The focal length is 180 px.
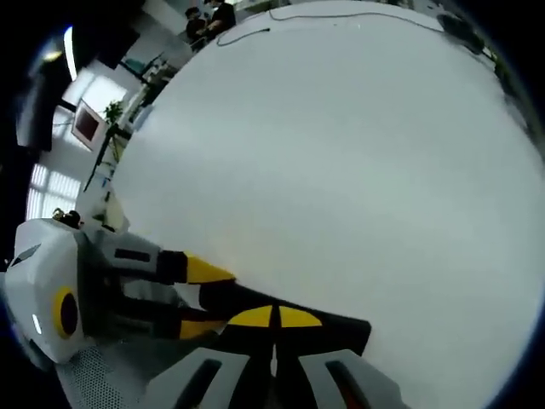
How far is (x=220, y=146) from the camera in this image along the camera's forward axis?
216mm

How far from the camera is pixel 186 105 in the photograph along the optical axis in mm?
317

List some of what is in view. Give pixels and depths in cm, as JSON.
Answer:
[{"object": "remote", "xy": [341, 328], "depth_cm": 10.1}]

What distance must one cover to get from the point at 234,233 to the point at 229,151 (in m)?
0.104

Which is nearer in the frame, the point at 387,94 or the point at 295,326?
the point at 295,326

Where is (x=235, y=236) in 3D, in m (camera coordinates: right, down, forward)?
(-0.036, 0.017, 0.173)

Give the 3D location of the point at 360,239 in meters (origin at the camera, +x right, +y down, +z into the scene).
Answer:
(0.067, 0.015, 0.126)

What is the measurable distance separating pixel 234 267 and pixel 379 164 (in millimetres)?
161

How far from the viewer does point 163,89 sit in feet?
1.658

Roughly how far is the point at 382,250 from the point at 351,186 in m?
0.058

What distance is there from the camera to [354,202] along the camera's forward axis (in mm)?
134

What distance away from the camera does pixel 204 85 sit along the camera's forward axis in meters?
0.309

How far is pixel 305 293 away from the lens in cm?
13.3

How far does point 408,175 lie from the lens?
0.117m

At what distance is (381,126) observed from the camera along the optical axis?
0.441 feet

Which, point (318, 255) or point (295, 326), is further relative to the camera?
point (318, 255)

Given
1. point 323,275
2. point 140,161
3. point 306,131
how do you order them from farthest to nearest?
point 140,161, point 306,131, point 323,275

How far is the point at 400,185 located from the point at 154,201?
0.336m
